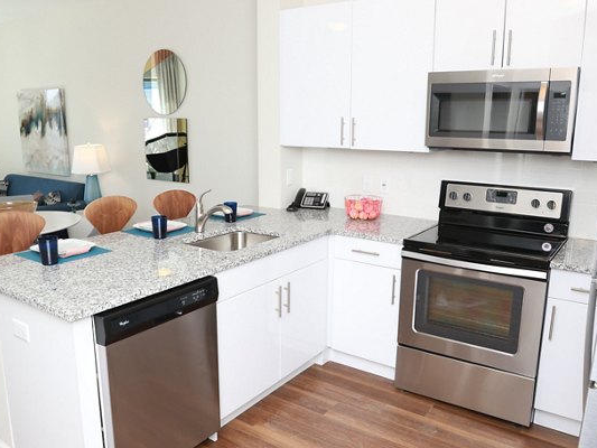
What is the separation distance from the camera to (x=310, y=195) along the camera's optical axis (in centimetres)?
371

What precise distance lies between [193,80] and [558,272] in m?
3.14

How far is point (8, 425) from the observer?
2.25 metres

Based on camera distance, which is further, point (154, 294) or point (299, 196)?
point (299, 196)

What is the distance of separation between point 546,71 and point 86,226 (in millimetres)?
4180

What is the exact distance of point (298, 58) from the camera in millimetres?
3366

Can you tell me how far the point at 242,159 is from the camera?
4092 millimetres

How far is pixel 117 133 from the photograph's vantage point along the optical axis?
5.15 meters

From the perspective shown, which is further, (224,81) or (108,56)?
(108,56)

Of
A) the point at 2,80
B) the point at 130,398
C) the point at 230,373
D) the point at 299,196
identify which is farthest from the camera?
the point at 2,80

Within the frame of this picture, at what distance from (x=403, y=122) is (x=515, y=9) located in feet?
2.62

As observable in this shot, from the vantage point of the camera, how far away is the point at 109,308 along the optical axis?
184 cm

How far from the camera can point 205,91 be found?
4.22 metres

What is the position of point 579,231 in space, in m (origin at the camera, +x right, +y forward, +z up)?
(1.55, 2.87, -0.04)

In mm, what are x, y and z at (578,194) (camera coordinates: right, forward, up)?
(1529, 2854, 162)

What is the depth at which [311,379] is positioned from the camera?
310cm

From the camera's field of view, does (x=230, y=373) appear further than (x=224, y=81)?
No

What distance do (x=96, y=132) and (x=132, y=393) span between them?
162 inches

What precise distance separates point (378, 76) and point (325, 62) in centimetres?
38

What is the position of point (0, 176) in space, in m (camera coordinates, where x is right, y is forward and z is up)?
(-4.13, 7.04, 0.66)

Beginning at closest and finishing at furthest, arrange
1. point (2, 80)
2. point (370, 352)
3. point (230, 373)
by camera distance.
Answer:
point (230, 373) < point (370, 352) < point (2, 80)

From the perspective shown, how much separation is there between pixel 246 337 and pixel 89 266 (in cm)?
83

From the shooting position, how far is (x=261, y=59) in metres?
3.54
